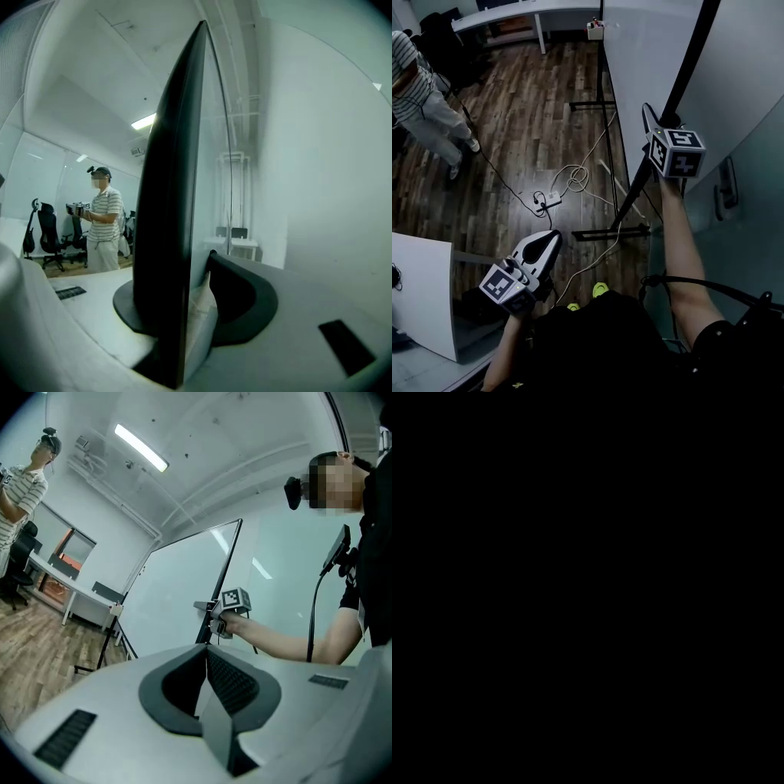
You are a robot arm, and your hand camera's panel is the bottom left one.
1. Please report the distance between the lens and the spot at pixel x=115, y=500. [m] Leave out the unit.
2.060
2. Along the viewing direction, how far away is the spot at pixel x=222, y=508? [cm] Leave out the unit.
213.8
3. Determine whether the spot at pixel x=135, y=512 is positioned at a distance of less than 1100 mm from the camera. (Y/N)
N
